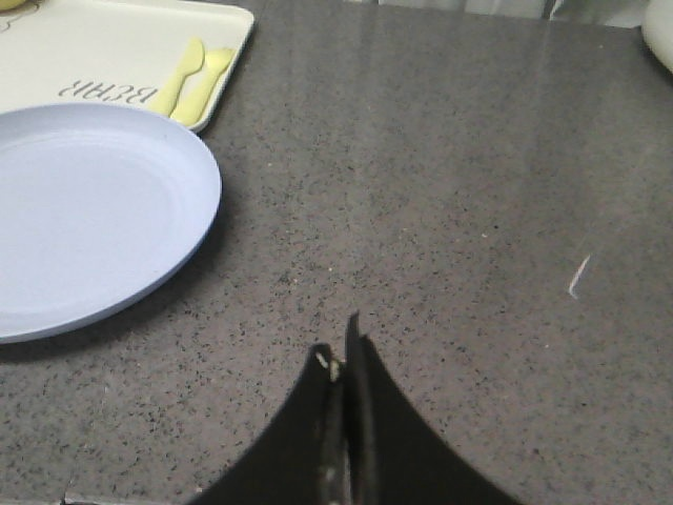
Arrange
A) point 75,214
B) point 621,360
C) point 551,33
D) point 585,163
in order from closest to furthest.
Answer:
point 621,360, point 75,214, point 585,163, point 551,33

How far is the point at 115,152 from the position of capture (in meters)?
0.42

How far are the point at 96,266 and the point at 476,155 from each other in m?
0.32

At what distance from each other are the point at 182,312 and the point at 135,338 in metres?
0.03

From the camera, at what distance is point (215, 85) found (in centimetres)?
49.0

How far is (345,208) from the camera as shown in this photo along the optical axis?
0.40m

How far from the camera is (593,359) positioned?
318 millimetres

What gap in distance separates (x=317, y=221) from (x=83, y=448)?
20.5 centimetres

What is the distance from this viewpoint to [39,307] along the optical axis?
0.31m

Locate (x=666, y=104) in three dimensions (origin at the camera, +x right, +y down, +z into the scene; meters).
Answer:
(0.347, -0.141, 0.544)

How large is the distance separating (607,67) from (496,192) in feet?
0.96

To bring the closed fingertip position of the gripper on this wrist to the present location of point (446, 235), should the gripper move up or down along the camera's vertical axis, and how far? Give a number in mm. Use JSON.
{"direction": "up", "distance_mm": 36}

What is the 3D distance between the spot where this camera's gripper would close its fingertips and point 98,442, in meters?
0.20

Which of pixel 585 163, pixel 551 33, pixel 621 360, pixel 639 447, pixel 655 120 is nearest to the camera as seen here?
pixel 639 447

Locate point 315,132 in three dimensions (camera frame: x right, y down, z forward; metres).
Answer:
(-0.016, -0.097, 0.465)

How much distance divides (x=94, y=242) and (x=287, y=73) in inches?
10.82

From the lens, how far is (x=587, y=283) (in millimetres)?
361

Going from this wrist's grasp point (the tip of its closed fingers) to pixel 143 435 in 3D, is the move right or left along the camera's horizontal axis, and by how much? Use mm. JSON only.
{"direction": "left", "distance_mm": 100}

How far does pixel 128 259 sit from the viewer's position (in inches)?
13.63

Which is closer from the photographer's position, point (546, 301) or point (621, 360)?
point (621, 360)

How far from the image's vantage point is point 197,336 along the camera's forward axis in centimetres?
30.9

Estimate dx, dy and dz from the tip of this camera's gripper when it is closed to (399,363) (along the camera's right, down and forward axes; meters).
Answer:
(0.036, 0.041, 0.189)

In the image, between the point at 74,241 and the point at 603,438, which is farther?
the point at 74,241

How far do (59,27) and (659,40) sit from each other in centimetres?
65.0

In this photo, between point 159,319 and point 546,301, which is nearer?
point 159,319

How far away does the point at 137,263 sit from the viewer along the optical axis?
1.128 feet

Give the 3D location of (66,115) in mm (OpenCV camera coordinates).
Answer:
(-211, -99, 414)
